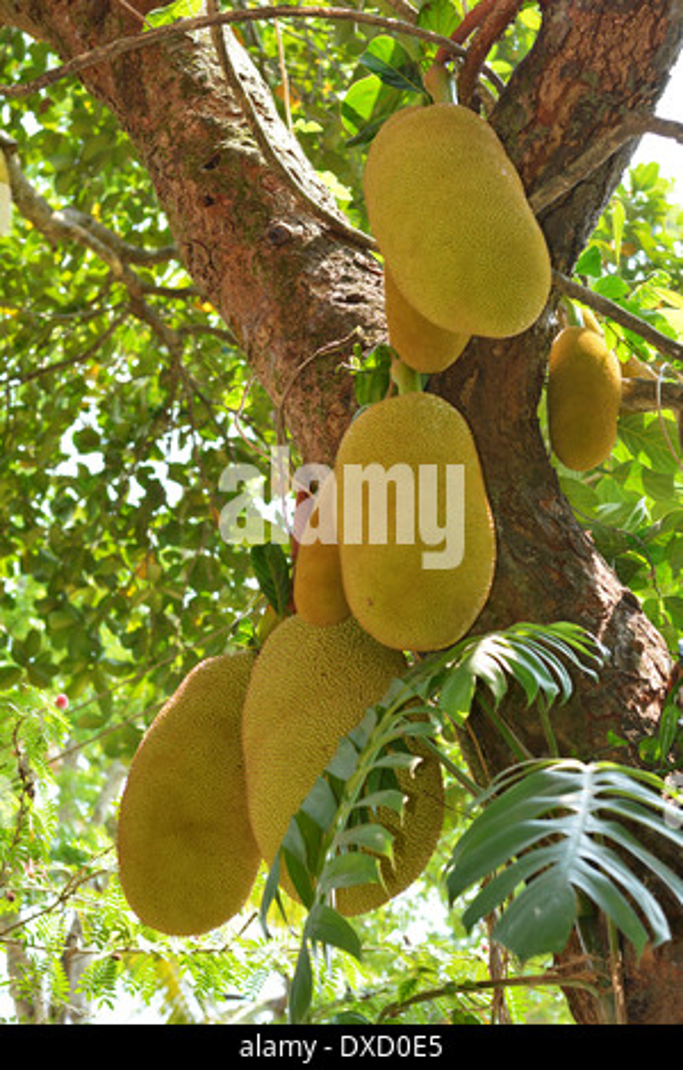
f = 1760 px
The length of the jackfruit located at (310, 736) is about 46 cm.
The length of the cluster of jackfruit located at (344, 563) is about 125 cm.
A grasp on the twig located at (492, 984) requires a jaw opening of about 1 cm.
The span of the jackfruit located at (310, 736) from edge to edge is 29 cm.
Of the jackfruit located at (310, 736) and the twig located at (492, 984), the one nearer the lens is the twig.
